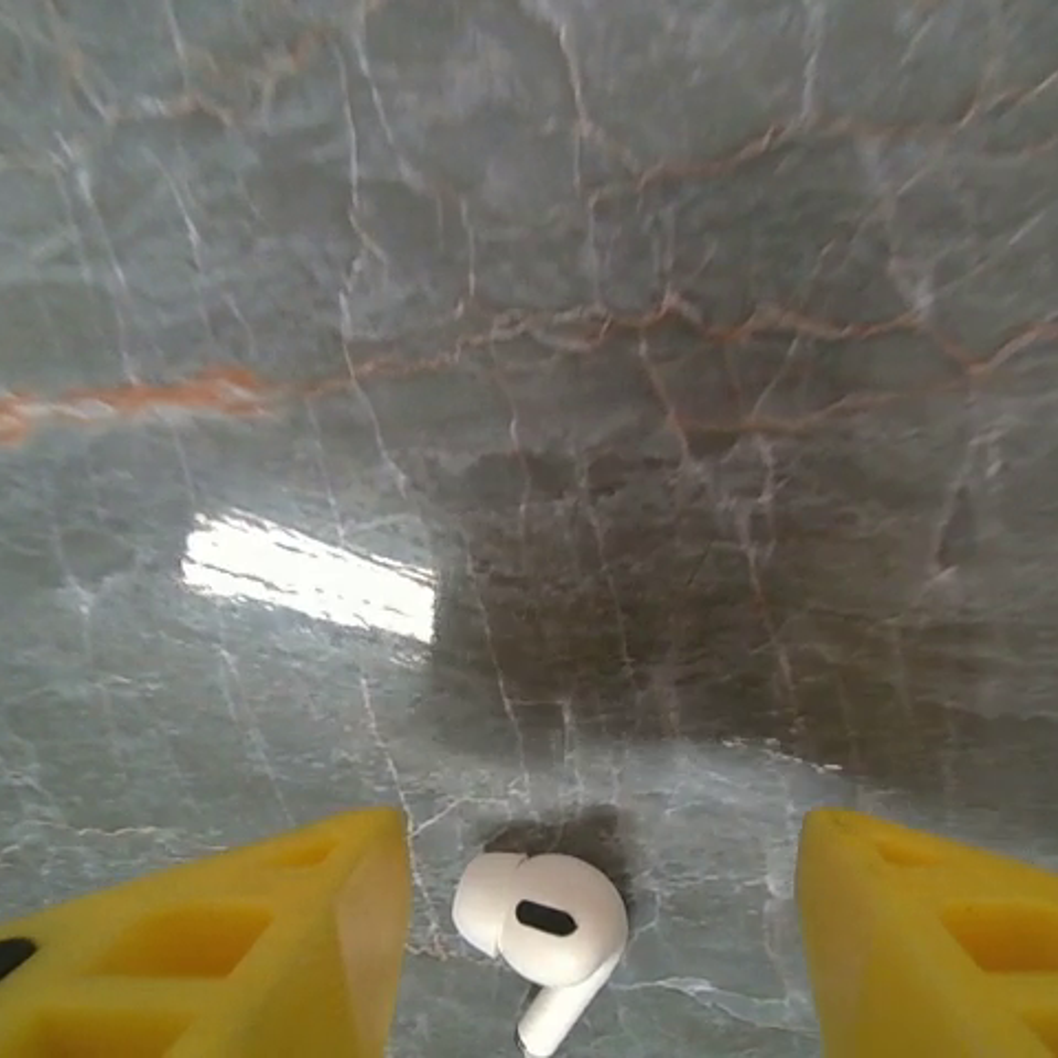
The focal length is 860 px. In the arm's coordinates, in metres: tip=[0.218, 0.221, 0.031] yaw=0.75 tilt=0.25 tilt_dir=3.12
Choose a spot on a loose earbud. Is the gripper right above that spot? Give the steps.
Loose earbud: pixel (541, 922)
Where the gripper would land: (627, 762)
Error right in the picture ≈ -0.009 m
Error up in the picture ≈ -0.016 m
Picture right, in the arm's axes = (cos(yaw), sin(yaw)) = (cos(0.75), sin(0.75)) = (0.732, 0.682)
Picture up, in the arm's axes = (-sin(yaw), cos(yaw)) = (-0.682, 0.732)
Move = error right · picture right + error up · picture up = -0.009 · (0.732, 0.682) + (-0.016) · (-0.682, 0.732) = (0.004, -0.018) m
New position = tip + move = (0.218, 0.221) + (0.004, -0.018) = (0.222, 0.203) m
Length of the move = √(0.004² + (-0.018)²) = 0.018 m
Lined up (within 0.02 m)? 0.018 < 0.02, so yes
